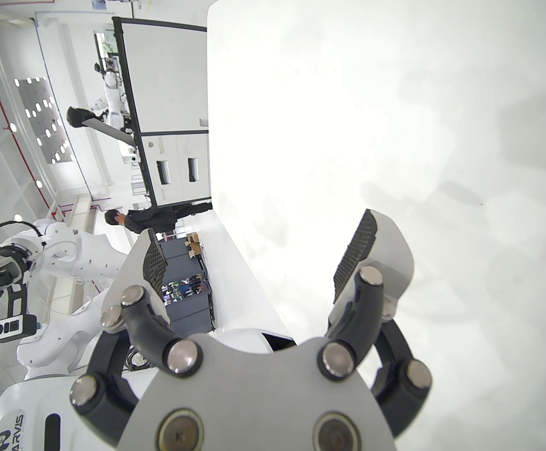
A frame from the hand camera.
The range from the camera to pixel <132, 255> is 95 mm.
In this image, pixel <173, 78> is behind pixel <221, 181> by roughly 101 mm.
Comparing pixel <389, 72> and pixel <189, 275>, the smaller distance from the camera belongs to pixel <389, 72>.
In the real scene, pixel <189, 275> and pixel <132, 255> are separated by 4960 mm, point to point.
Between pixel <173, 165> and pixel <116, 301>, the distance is 937 mm.
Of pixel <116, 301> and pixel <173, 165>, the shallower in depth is pixel <116, 301>.
